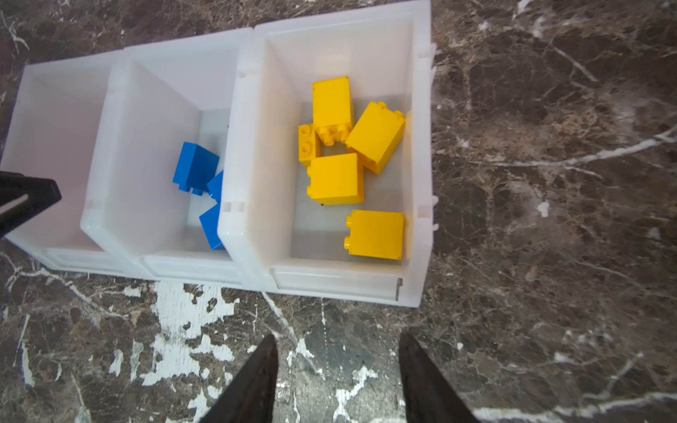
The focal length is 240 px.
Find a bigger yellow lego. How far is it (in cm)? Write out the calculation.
Pixel: (332, 102)
Endpoints: (313, 113), (353, 110)
Span in pixels = √((353 - 313)² + (113 - 110)²) = 40 px
True span ≈ 3.4 cm
Distance from the camera = focal length · true span / span in pixels = 240 · 3.4 / 40 = 20.4 cm
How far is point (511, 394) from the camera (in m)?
0.172
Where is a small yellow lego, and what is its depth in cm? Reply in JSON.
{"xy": [377, 228], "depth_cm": 17.6}
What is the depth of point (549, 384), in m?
0.169
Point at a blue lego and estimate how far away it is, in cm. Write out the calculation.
Pixel: (196, 166)
Endpoints: (189, 191), (202, 147)
Span in pixels = √((202 - 189)² + (191 - 147)²) = 46 px
True span ≈ 4.1 cm
Distance from the camera = focal length · true span / span in pixels = 240 · 4.1 / 46 = 21.4 cm
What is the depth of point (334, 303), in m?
0.209
